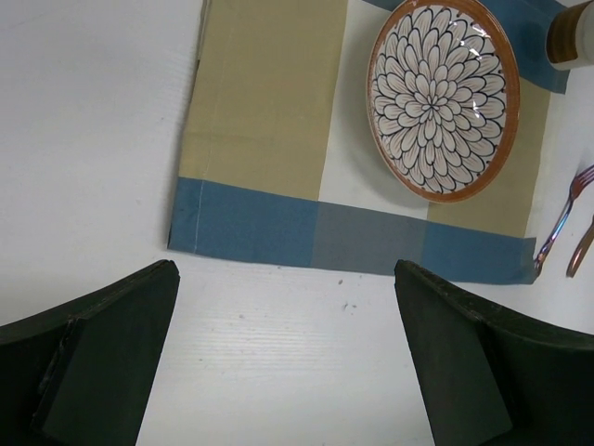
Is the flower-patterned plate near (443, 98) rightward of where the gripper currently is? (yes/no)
yes

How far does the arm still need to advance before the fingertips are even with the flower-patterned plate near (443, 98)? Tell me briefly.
The gripper's remaining advance to be level with the flower-patterned plate near (443, 98) is 270 mm.

